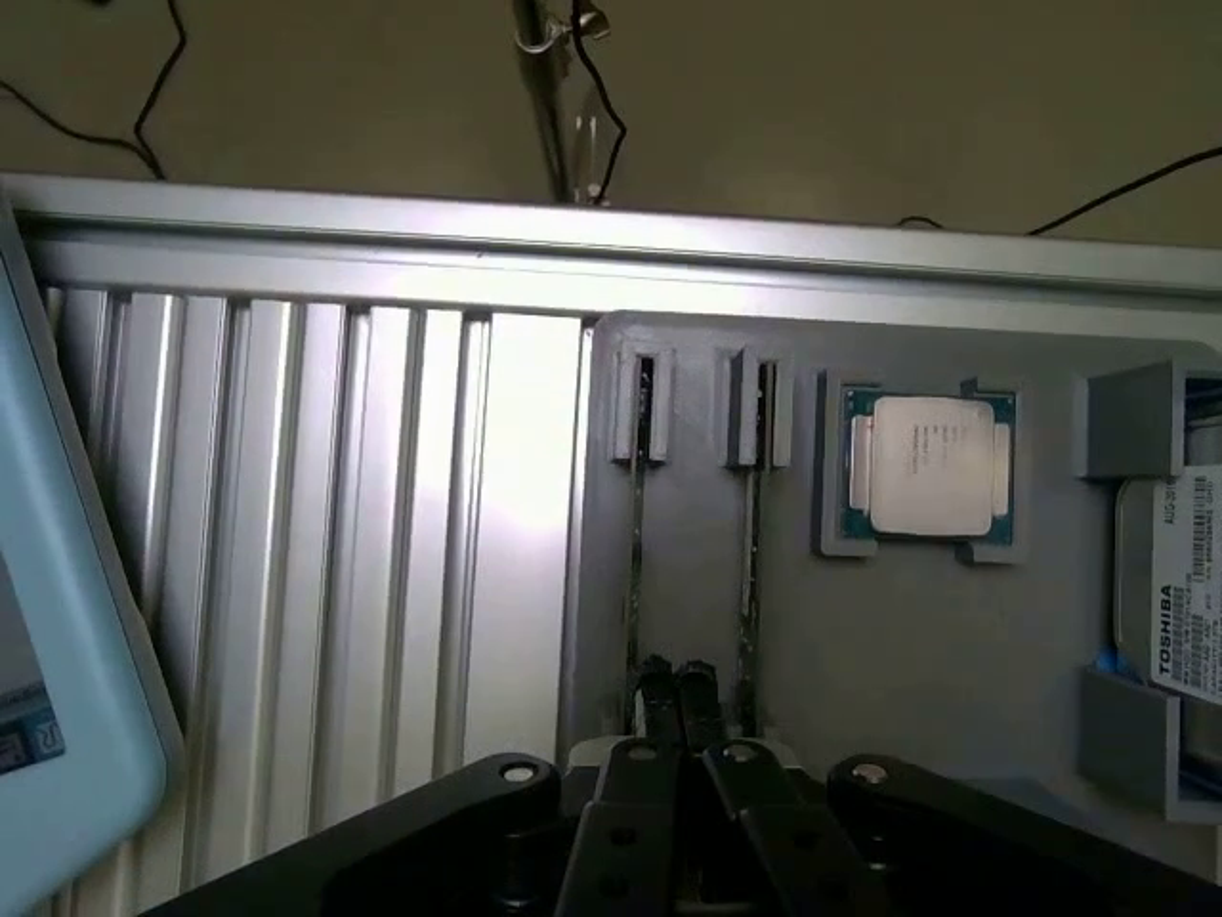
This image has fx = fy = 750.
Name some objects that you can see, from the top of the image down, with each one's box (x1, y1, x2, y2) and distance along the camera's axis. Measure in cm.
- metal pole: [512, 0, 571, 203]; 45.3 cm
- light blue tablet device: [0, 189, 181, 915]; 20.3 cm
- gray plastic tray: [561, 313, 1216, 877]; 23.7 cm

